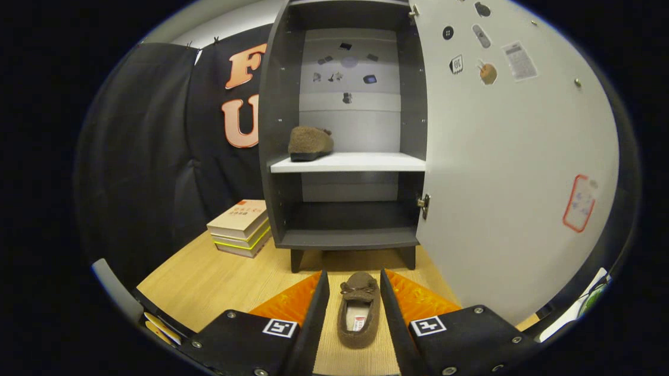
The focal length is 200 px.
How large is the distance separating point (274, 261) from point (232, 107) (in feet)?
2.655

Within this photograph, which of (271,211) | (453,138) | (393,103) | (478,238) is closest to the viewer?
(478,238)

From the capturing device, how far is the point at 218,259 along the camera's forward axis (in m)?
0.467

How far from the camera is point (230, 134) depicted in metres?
0.817

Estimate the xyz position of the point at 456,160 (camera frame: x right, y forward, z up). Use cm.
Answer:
(17.2, 23.8, 4.7)

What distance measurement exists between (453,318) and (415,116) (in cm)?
50.1

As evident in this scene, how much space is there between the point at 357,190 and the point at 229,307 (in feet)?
1.765

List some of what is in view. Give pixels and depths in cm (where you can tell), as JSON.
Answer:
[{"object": "red-outlined label", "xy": [580, 203]}, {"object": "dark grey shoe cabinet", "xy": [275, 148], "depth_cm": 40.0}]

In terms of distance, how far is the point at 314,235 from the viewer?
427mm

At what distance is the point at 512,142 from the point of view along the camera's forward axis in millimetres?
128

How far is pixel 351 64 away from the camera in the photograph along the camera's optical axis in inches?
21.47

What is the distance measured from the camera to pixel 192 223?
32.22 inches

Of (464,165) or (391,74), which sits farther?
(391,74)

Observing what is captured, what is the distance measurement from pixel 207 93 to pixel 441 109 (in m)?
1.100

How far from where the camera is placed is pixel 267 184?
0.367 metres

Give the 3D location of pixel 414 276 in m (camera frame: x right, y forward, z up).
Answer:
(0.194, 0.405, -0.251)

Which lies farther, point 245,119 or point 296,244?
point 245,119

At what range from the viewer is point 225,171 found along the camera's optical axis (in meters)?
0.874
